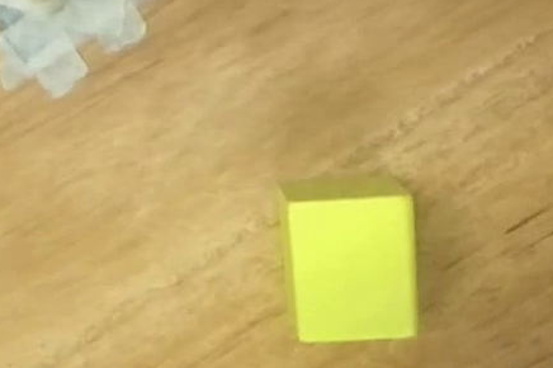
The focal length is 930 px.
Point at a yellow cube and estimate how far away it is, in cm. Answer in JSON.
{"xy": [351, 265], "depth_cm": 21.2}
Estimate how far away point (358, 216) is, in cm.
20.8
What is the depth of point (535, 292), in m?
0.24
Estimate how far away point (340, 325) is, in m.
0.22
